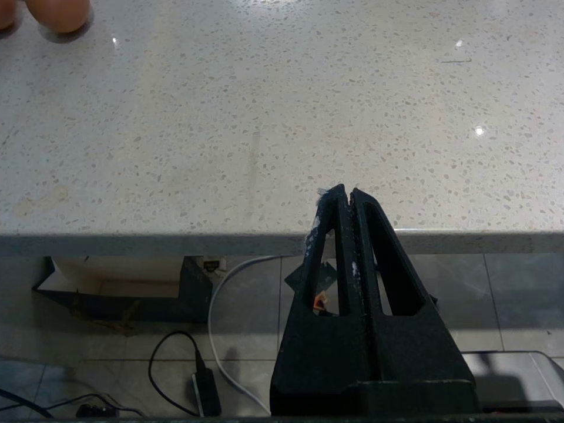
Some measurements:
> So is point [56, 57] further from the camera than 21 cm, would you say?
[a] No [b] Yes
[b]
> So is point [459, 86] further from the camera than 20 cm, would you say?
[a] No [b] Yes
[b]
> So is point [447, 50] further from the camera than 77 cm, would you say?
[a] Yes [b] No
[b]
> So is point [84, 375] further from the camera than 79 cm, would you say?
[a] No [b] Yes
[b]
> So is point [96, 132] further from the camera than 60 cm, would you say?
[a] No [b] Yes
[a]
